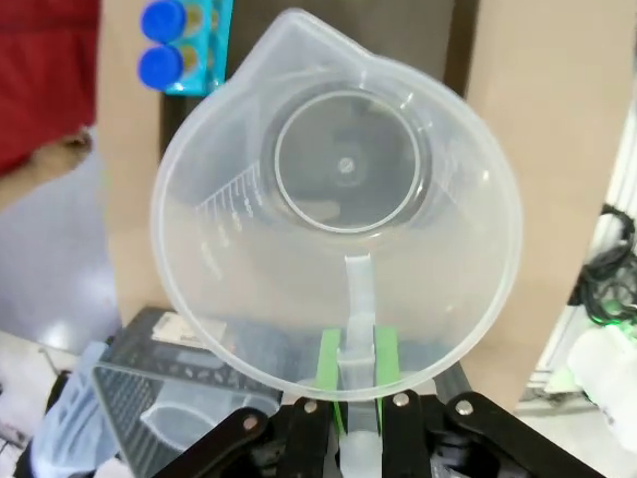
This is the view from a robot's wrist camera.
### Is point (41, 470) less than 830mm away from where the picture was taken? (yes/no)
No

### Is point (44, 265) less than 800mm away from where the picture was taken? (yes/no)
No

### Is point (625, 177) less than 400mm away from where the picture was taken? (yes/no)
No

